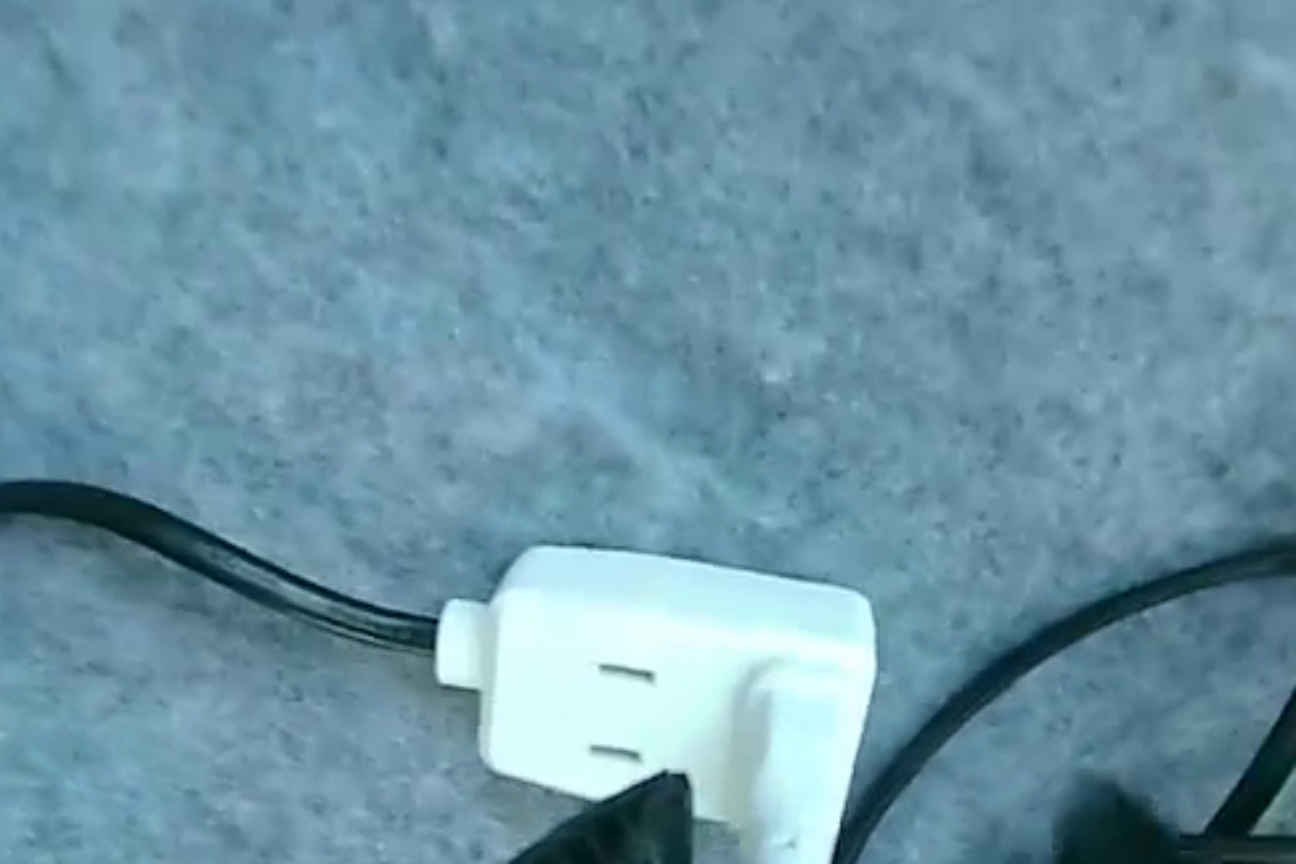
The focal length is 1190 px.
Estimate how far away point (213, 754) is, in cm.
18.2
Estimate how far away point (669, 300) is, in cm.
15.4
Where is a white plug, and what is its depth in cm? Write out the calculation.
Pixel: (616, 666)
Opposite edges: (481, 711), (847, 788)
Size in the image = sqrt((847 - 481)**2 + (788 - 711)**2) = 374 px
Real size ~ 5.3 cm
Depth = focal length * real size / size in the image = 1190 * 5.3 / 374 = 16.9 cm
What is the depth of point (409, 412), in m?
0.16
